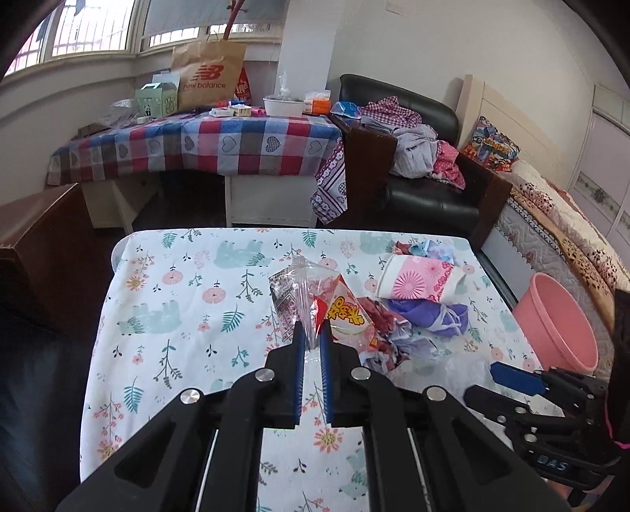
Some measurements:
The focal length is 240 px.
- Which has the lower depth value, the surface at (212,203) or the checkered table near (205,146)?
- The checkered table near (205,146) is nearer.
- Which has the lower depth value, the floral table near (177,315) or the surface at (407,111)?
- The floral table near (177,315) is nearer.
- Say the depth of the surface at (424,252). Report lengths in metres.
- Close to 0.290 m.
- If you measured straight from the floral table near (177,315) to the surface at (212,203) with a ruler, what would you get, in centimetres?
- About 114.8 cm.
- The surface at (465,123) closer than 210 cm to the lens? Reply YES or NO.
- YES
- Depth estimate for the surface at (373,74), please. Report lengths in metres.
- Looks like 1.071 m.
